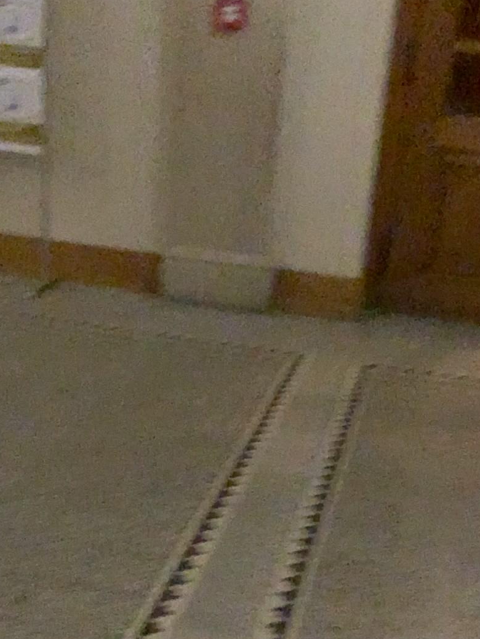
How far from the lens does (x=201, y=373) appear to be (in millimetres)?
4301

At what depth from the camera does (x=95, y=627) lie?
2399 millimetres

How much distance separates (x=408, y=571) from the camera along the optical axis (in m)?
2.78

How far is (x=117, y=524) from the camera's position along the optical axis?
2907mm

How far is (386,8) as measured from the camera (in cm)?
496

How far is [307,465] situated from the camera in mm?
3445

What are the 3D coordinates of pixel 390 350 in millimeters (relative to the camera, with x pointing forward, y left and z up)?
(4873, -752, -153)

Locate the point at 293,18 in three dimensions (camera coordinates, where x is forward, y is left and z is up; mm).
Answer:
(5030, -270, 1512)

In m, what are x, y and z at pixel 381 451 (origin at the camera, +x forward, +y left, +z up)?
(3.61, -0.53, -0.49)

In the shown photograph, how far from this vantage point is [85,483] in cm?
316

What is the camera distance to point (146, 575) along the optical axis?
8.67 feet

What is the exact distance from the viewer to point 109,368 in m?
4.25
